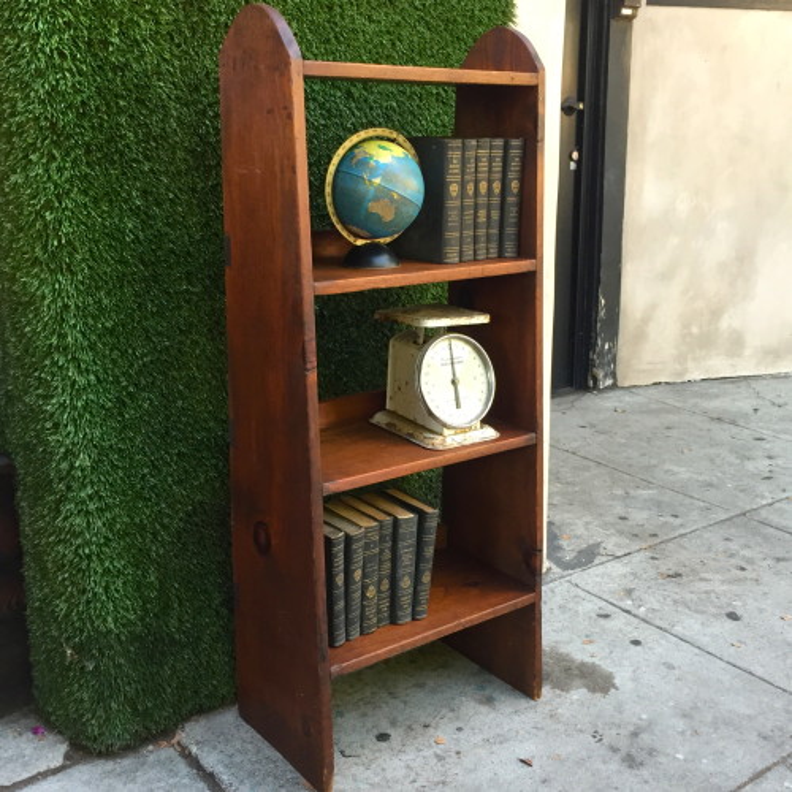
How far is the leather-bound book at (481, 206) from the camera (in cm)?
218.0
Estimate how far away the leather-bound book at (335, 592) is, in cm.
219.7
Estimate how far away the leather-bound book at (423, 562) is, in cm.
235.9
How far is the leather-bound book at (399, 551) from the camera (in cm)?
232.0
